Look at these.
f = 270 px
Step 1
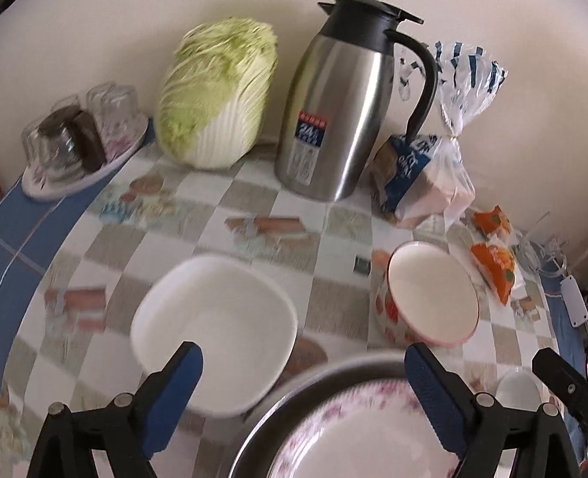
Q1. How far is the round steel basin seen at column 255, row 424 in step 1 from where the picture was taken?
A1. Roughly 13.1 cm.

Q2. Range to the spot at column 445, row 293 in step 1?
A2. Roughly 25.6 cm.

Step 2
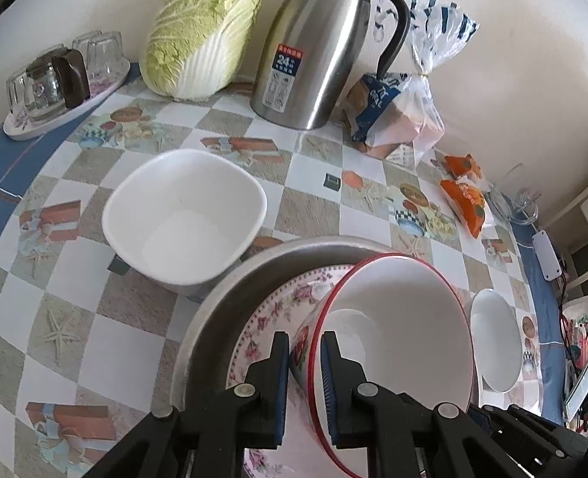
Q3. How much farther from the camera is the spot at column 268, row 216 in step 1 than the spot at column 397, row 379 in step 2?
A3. 18.1 cm.

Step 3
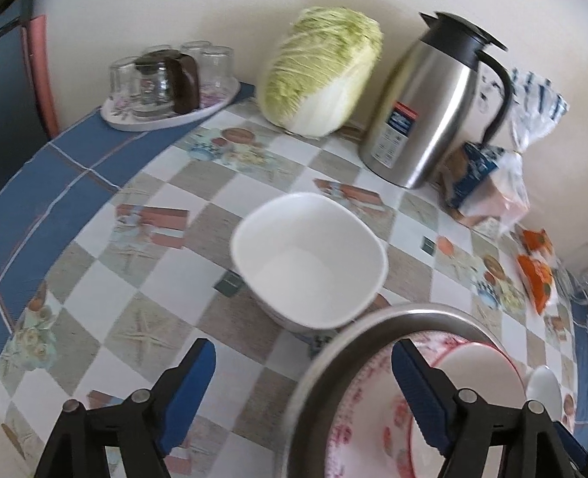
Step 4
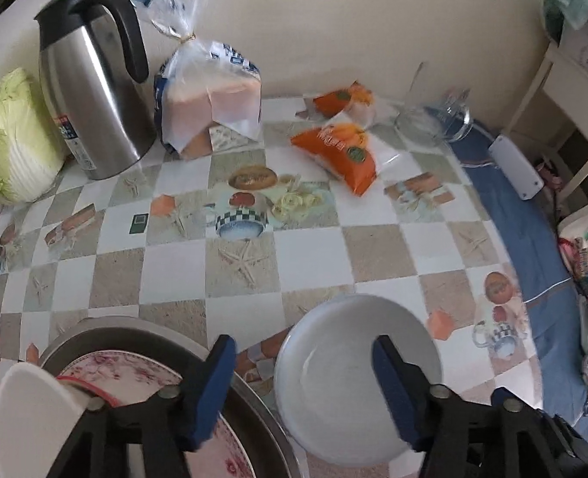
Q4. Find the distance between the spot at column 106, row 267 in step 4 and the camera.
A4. Roughly 22.7 cm.

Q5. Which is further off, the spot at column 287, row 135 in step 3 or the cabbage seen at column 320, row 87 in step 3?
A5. The spot at column 287, row 135 in step 3.

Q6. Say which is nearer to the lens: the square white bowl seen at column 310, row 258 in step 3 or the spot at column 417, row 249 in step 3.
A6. The square white bowl seen at column 310, row 258 in step 3.

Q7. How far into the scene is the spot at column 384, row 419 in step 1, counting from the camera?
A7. Roughly 16.8 cm.

